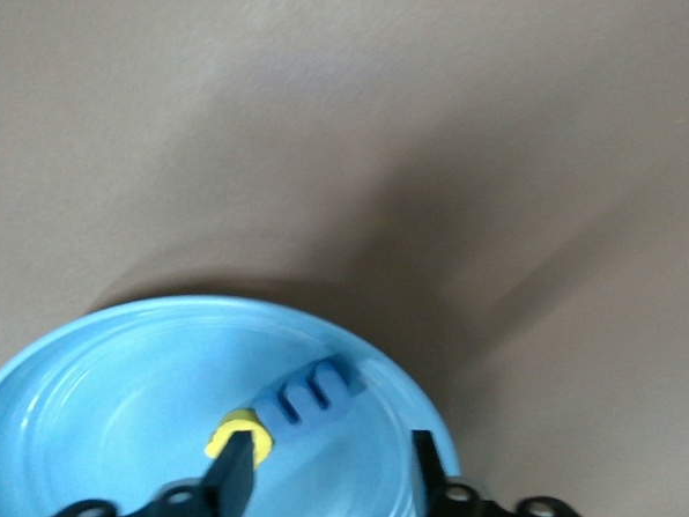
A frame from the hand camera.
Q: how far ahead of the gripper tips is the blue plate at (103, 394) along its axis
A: about 1.5 centimetres
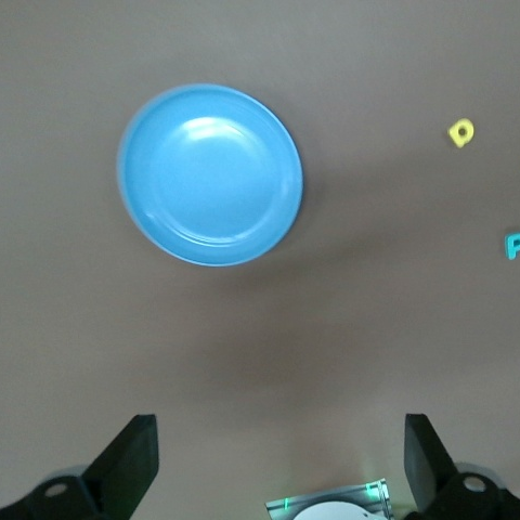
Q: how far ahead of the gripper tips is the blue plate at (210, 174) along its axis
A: about 32.3 centimetres
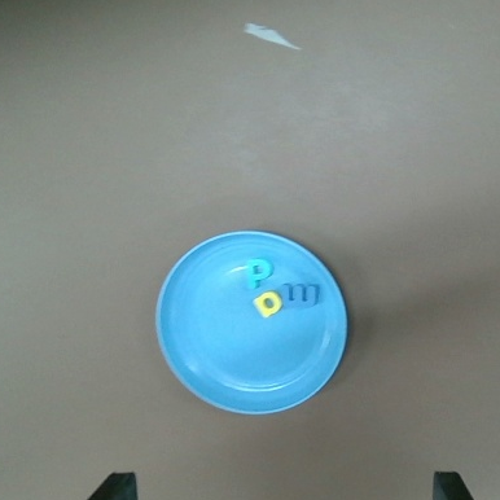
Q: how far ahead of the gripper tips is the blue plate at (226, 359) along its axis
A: about 37.9 centimetres
